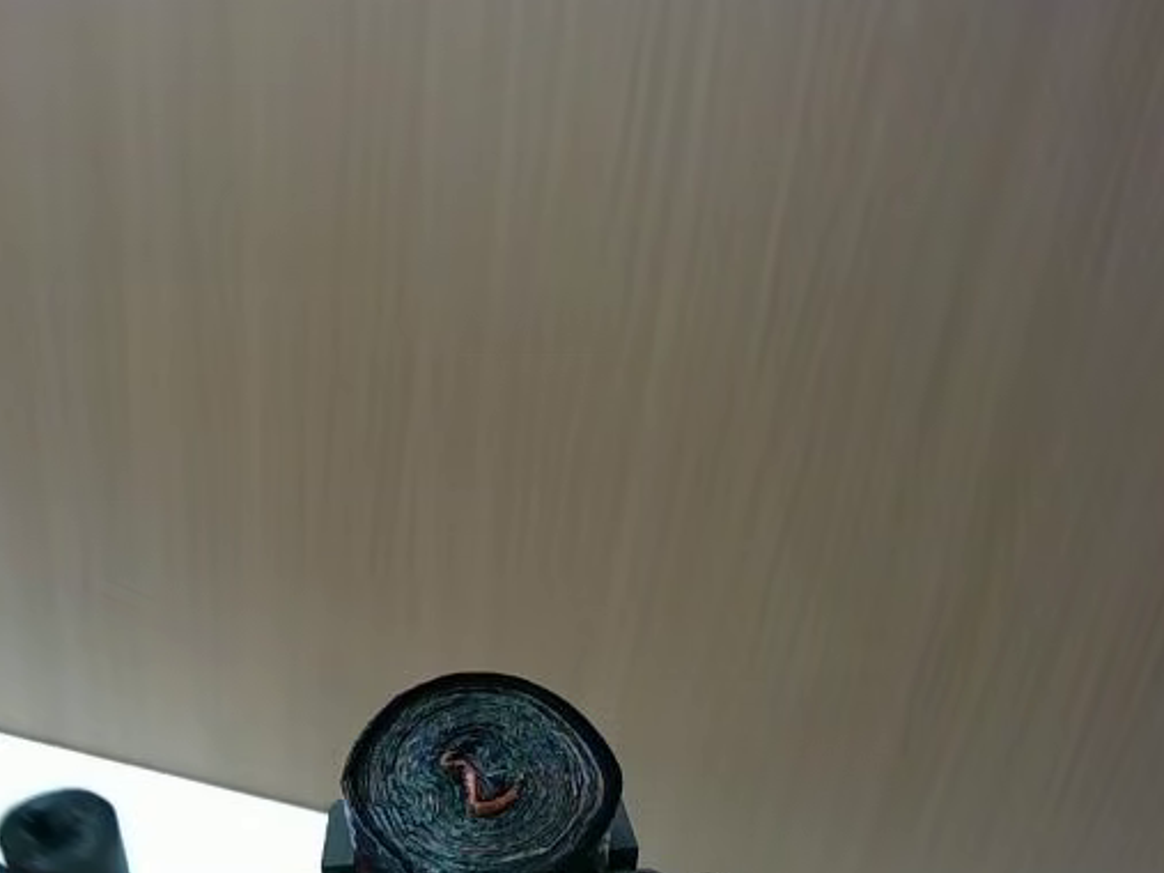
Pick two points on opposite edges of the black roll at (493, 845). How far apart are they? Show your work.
True size ≈ 3.4 cm
Edges: (357, 853), (605, 840)
Size in pixels = sqrt((605 - 357)^2 + (853 - 840)^2) = 248 px
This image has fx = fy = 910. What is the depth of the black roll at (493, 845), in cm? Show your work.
Distance = focal length * true size / size in pixels = 910 * 3.4 / 248 = 12.5 cm
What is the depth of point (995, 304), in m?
0.37
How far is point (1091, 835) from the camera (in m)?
0.44
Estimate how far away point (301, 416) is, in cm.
47.7
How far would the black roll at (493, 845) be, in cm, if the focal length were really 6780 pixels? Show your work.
Distance = focal length * true size / size in pixels = 6780 * 3.4 / 248 = 93.0 cm
